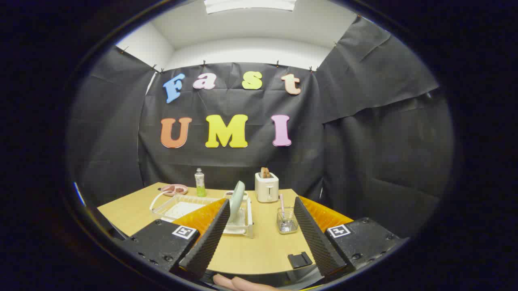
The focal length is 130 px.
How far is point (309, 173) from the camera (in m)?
1.120
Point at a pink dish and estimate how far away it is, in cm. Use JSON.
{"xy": [174, 189], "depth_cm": 72.8}
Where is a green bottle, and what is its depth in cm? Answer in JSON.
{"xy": [200, 183], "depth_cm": 73.4}
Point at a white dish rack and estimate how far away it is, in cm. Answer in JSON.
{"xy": [248, 226], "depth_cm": 36.0}
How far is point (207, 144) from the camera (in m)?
0.995
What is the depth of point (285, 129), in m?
1.109
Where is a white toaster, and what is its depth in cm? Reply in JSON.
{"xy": [267, 186], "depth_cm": 70.8}
